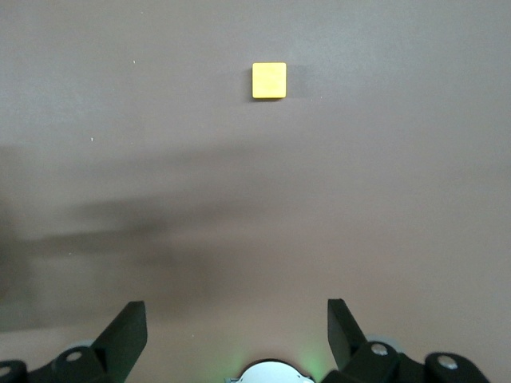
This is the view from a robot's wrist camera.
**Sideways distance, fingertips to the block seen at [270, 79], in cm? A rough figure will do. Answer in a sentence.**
The lateral move that lines the hand up with the block seen at [270, 79] is 3 cm right.

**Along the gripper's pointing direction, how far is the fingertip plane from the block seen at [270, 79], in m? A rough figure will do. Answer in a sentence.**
Measured along the approach axis, the fingertips are short of the block seen at [270, 79] by 0.32 m.

